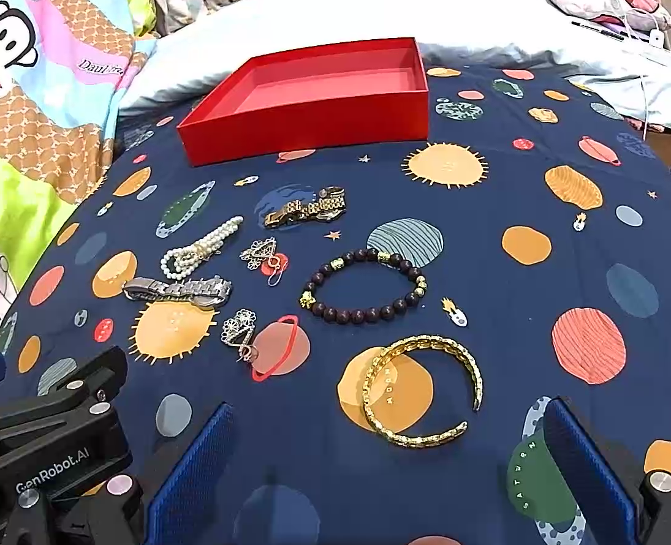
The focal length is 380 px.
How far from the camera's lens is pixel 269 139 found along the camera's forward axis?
34.1 centimetres

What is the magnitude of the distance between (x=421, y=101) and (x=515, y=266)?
16.9 centimetres

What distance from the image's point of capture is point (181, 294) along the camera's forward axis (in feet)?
0.802

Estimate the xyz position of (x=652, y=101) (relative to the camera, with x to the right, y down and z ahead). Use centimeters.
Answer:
(53.0, -31.7, 43.6)

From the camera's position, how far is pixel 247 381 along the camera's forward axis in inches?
7.70

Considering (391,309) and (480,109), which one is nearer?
(391,309)

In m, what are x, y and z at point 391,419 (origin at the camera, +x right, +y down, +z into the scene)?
(0.025, 0.069, 0.168)

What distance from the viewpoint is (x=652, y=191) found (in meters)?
0.248

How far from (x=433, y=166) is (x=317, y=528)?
270mm

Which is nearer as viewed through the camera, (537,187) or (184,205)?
(537,187)

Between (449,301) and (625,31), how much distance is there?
1081 mm

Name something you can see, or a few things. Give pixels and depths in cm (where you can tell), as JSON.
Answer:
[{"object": "navy planet-print bedsheet", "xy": [512, 181], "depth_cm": 27.3}, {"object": "gold bangle", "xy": [423, 392]}, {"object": "empty red box", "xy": [316, 101], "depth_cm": 30.8}]

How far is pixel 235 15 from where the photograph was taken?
0.918 m

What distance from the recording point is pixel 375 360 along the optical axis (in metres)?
0.184

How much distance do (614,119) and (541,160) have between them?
191 mm

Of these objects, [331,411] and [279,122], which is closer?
[331,411]

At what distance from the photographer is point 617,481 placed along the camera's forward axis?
0.186 ft

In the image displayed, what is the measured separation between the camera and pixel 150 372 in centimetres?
20.9
